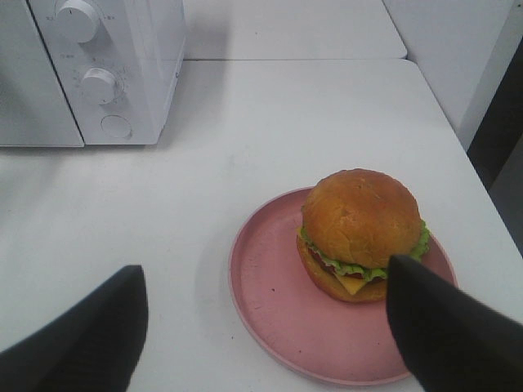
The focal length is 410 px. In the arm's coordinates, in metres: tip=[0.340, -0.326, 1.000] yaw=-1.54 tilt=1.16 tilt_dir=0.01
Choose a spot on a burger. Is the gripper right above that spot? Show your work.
Burger: pixel (361, 233)
Spot straight below the gripper: below the picture
Gap right in the picture ≈ 0.091 m
Gap up in the picture ≈ 0.151 m
Picture right, in the arm's axes = (cos(yaw), sin(yaw)) = (cos(-1.54), sin(-1.54)) = (0.031, -1.000)
Picture up, in the arm's axes = (-sin(yaw), cos(yaw)) = (1.000, 0.031)
Move = gap right × picture right + gap up × picture up = 0.091 × (0.031, -1.000) + 0.151 × (1.000, 0.031) = (0.154, -0.086) m
Target = tip + move = (0.340, -0.326) + (0.154, -0.086) = (0.494, -0.412) m
Distance to move = √(0.154² + (-0.086)²) = 0.176 m
Lined up (within 0.02 m)? 0.176 ≥ 0.02, so no
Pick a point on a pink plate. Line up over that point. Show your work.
Pink plate: pixel (270, 303)
Spot straight below the gripper: below the picture
Gap right in the picture ≈ 0.023 m
Gap up in the picture ≈ 0.137 m
Picture right, in the arm's axes = (cos(yaw), sin(yaw)) = (cos(-1.54), sin(-1.54)) = (0.031, -1.000)
Picture up, in the arm's axes = (-sin(yaw), cos(yaw)) = (1.000, 0.031)
Move = gap right × picture right + gap up × picture up = 0.023 × (0.031, -1.000) + 0.137 × (1.000, 0.031) = (0.138, -0.019) m
Target = tip + move = (0.340, -0.326) + (0.138, -0.019) = (0.478, -0.345) m
Distance to move = √(0.138² + (-0.019)²) = 0.139 m
Lined up already (within 0.02 m)? 0.139 ≥ 0.02, so no
